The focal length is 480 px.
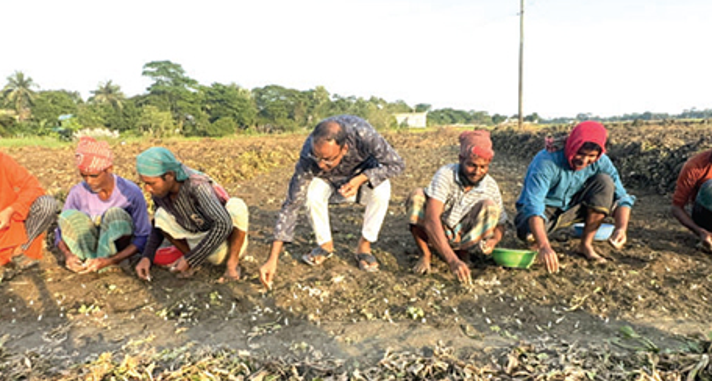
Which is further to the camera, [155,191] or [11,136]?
[11,136]

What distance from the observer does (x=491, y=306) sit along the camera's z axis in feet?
9.90

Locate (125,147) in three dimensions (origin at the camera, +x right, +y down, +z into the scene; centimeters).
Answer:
(-983, -181, 2085)

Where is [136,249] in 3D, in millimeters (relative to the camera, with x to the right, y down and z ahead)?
(-1708, 459, 3763)

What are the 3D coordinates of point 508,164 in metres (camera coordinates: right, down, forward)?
(3.95, -0.66, 12.48)

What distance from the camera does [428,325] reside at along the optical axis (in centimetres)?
280

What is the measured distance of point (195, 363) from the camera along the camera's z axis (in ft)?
7.48

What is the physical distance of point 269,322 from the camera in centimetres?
293

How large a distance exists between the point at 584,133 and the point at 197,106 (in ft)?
154

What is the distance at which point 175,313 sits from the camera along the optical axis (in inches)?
122

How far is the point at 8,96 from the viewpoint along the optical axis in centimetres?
5361

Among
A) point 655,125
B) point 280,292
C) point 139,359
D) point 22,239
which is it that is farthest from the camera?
point 655,125

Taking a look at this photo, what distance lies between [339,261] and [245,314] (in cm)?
108

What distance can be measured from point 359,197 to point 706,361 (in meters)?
2.50

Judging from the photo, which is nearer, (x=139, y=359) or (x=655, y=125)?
(x=139, y=359)

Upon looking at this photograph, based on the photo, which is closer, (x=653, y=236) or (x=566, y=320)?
(x=566, y=320)

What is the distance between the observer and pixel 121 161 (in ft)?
48.6

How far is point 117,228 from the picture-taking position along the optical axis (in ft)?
11.9

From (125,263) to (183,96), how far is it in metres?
49.3

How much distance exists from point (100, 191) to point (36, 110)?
4665cm

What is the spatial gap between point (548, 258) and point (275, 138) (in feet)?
90.8

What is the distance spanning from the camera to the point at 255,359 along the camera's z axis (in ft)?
7.70

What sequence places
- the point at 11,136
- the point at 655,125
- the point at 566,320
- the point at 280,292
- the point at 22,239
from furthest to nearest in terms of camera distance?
the point at 11,136 > the point at 655,125 > the point at 22,239 > the point at 280,292 > the point at 566,320
